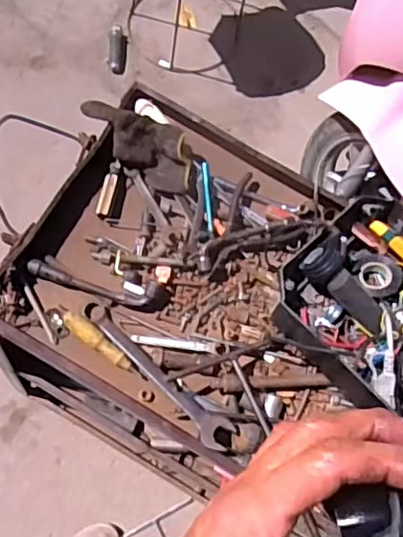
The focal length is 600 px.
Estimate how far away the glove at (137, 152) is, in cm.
82.9
